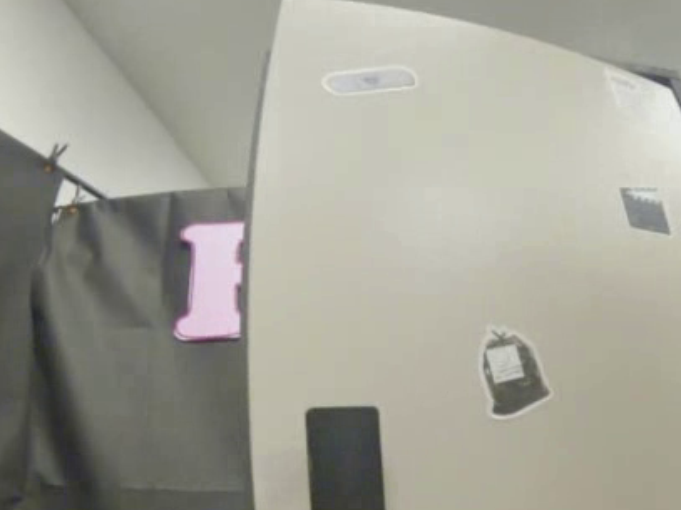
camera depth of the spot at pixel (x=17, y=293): 3.1 feet
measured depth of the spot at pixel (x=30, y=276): 3.3 feet
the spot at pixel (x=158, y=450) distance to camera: 2.8 feet
